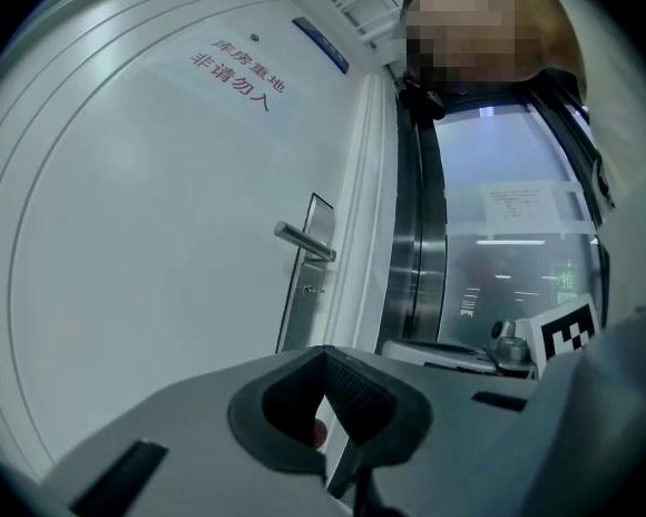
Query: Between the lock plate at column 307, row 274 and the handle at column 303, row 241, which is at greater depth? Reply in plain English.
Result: The lock plate, I'd say.
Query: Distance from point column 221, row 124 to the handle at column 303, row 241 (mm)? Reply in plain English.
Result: 235 millimeters
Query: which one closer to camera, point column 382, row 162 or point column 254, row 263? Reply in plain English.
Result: Pretty sure it's point column 254, row 263.
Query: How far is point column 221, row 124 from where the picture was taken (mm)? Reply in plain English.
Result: The depth is 203 millimeters.
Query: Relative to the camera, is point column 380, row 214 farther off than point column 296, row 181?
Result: yes
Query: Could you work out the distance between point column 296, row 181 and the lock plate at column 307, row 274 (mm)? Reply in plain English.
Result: Around 189 millimeters, point to point.
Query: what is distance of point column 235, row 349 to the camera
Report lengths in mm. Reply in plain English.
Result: Roughly 229 millimeters.
